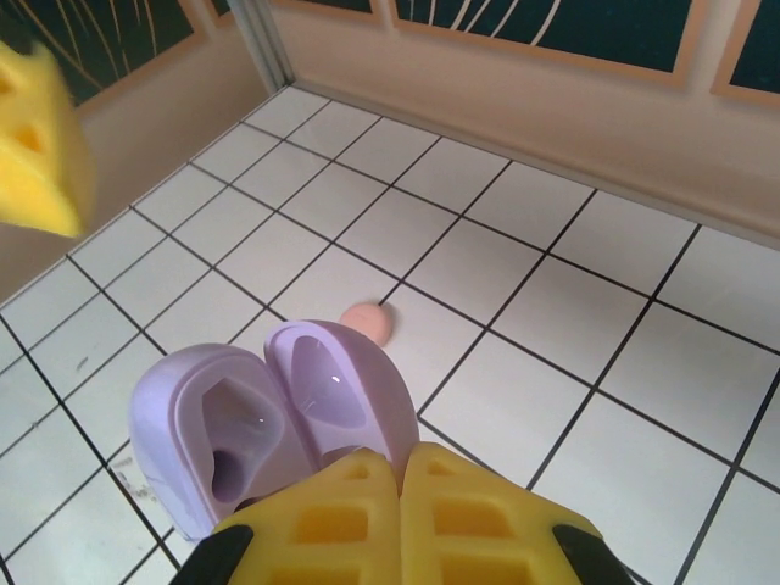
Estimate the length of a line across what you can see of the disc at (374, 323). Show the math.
Real size: about 4.6 cm
Endpoints: (350, 308), (391, 333)
Size in the image = sqrt((391 - 350)^2 + (333 - 308)^2) = 48 px
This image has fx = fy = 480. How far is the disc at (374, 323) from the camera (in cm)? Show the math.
Distance from the camera = focal length * real size / size in the image = 480 * 4.6 / 48 = 46.0 cm
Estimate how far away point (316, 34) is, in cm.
67.5
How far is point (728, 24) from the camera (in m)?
0.35
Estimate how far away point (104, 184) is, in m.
0.67
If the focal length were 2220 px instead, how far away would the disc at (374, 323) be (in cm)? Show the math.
Distance from the camera = focal length * real size / size in the image = 2220 * 4.6 / 48 = 212.8 cm
